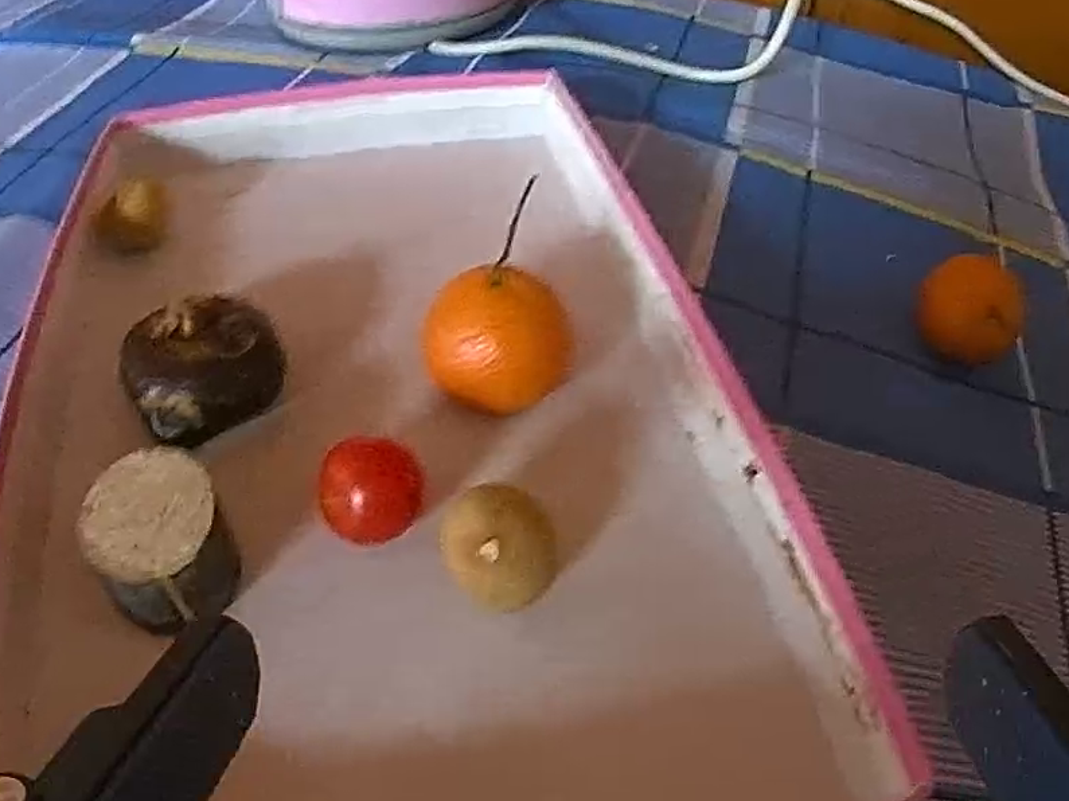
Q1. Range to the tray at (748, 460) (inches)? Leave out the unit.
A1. 8

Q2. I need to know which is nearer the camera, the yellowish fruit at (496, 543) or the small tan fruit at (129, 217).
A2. yellowish fruit

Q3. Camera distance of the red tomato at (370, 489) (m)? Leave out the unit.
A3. 0.18

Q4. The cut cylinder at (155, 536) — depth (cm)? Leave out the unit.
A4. 16

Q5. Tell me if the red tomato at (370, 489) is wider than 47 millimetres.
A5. nope

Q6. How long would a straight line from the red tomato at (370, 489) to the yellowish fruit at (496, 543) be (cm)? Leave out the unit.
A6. 3

